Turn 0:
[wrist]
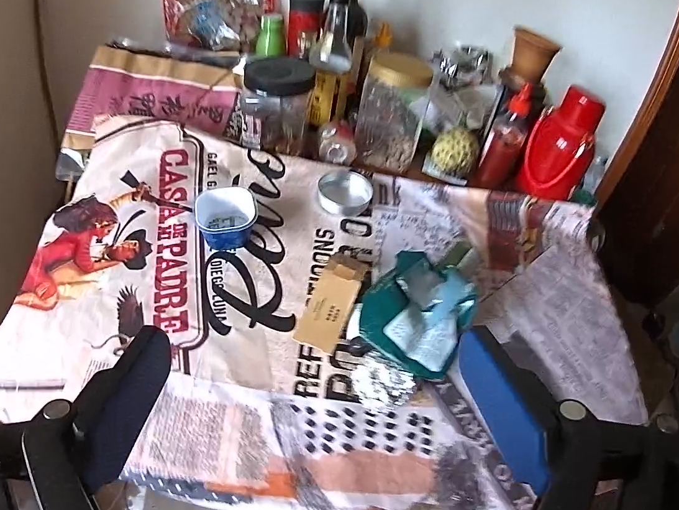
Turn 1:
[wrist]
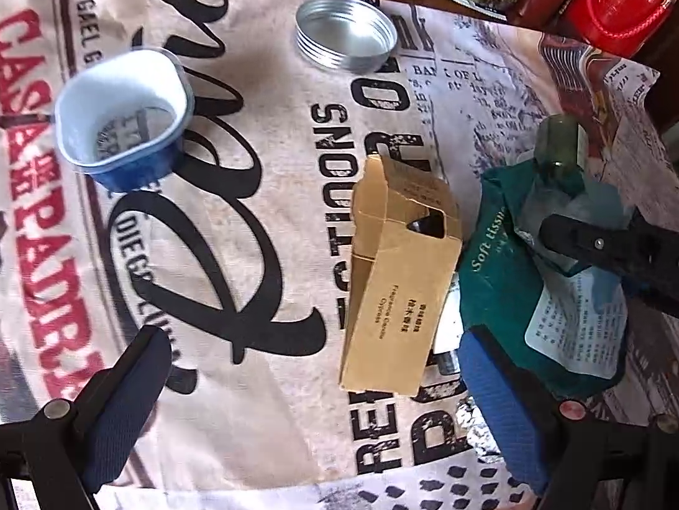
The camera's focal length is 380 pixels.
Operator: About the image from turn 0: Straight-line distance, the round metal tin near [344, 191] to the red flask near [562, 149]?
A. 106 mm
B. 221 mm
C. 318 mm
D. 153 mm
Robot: C
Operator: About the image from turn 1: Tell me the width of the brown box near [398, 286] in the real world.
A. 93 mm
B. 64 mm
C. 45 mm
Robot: C
